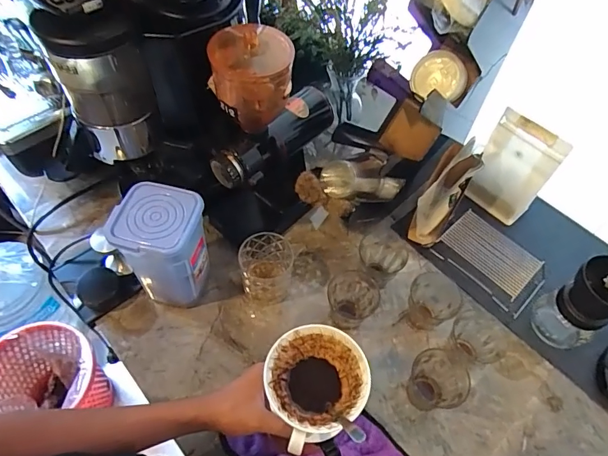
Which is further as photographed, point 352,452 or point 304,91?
point 304,91

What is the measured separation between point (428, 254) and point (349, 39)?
1.416 feet

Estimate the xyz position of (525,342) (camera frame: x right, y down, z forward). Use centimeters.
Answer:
(36.4, 18.9, 70.2)

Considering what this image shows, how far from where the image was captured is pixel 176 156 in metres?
0.699

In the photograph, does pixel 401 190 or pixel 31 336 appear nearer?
pixel 401 190

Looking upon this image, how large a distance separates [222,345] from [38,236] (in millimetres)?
381

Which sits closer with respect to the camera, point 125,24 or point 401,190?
point 125,24

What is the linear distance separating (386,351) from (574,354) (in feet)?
1.001

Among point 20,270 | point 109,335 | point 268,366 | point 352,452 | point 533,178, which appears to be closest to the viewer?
point 268,366

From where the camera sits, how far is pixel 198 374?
0.636m

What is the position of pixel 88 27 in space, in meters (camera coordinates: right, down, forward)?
(-0.248, -0.231, 0.491)

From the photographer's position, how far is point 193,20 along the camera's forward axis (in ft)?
1.795

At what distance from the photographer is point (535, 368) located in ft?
2.220

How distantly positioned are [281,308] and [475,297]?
0.333m

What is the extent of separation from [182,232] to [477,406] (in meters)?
0.496

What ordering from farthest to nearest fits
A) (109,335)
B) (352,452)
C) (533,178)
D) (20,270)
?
(20,270) → (533,178) → (109,335) → (352,452)

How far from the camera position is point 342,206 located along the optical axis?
2.213 ft

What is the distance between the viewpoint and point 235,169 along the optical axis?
61.4 centimetres

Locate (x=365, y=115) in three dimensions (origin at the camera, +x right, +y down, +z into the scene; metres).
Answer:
(0.159, -0.288, 1.097)

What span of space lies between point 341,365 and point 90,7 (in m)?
0.498

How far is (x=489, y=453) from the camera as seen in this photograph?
0.598 meters

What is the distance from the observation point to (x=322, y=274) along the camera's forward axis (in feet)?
2.444

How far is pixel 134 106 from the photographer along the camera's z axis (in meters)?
0.622
